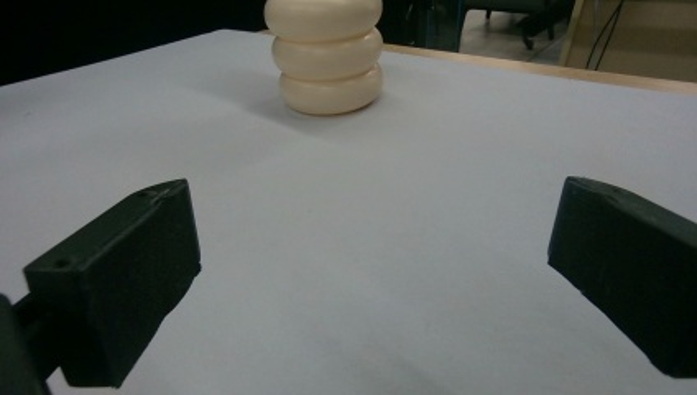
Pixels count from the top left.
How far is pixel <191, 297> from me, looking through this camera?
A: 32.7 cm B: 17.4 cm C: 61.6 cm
B
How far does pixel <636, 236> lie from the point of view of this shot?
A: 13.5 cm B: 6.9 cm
B
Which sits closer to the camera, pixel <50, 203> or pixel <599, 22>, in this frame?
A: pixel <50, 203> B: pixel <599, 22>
A
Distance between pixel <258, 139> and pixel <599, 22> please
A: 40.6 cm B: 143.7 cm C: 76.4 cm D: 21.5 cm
B
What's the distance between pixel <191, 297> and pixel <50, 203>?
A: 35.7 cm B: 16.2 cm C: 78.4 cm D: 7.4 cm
B
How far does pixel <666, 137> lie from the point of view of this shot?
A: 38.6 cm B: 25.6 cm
B
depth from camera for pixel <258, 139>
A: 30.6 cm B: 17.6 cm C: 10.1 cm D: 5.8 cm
A
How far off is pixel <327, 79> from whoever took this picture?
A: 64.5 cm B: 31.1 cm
B
